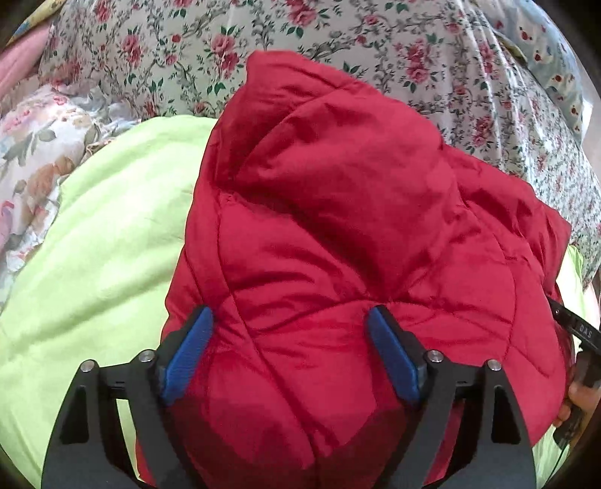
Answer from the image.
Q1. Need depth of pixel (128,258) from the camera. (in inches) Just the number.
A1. 6.2

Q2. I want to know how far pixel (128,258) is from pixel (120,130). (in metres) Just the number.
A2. 0.213

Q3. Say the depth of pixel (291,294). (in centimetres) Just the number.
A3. 10.9

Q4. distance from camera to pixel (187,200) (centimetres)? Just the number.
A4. 18.8

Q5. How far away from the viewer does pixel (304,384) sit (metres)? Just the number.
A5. 0.093

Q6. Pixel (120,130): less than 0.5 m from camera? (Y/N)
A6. Y

